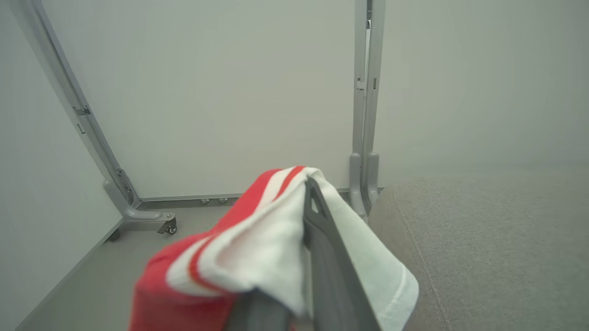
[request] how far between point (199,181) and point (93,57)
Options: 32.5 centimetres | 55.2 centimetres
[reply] 55.2 centimetres
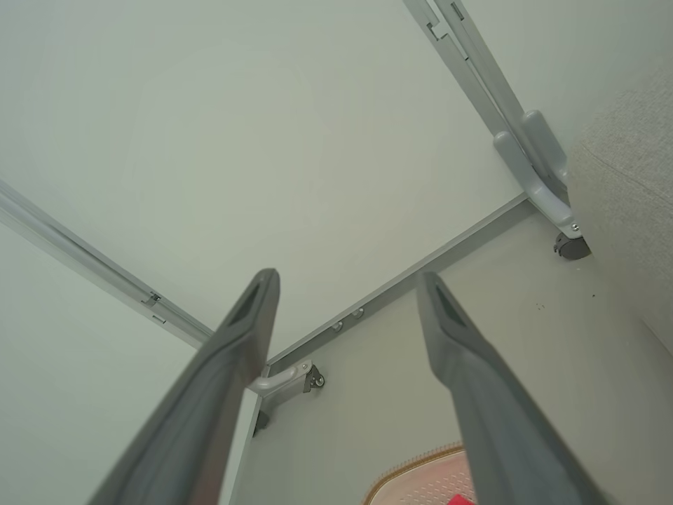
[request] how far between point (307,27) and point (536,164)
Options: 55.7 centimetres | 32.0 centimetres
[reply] 55.7 centimetres
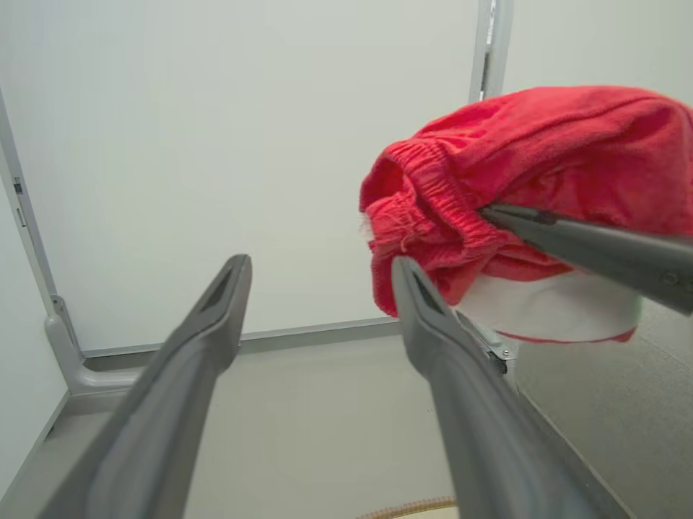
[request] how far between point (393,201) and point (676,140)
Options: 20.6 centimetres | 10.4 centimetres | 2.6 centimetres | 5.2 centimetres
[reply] 10.4 centimetres
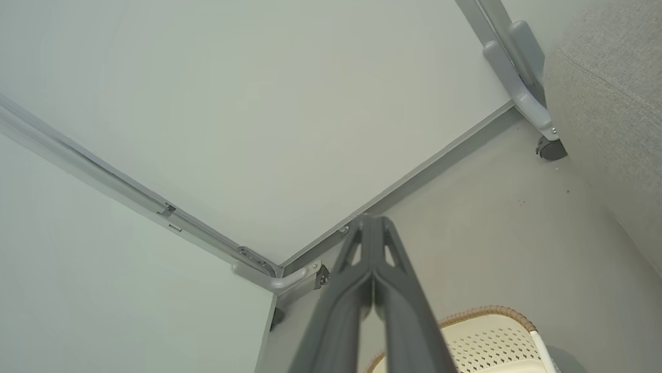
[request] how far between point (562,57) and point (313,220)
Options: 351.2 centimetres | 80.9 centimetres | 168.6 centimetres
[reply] 80.9 centimetres
